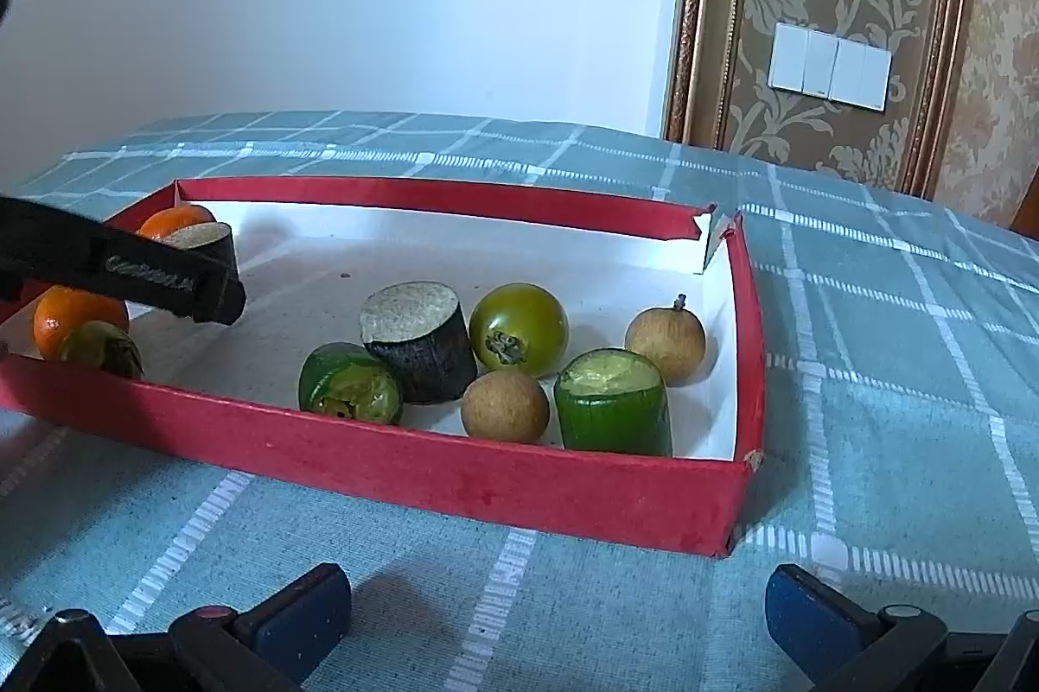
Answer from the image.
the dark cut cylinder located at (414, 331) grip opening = 31 mm
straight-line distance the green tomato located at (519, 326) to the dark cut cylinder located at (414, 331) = 35 mm
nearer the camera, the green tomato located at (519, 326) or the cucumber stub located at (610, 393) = the cucumber stub
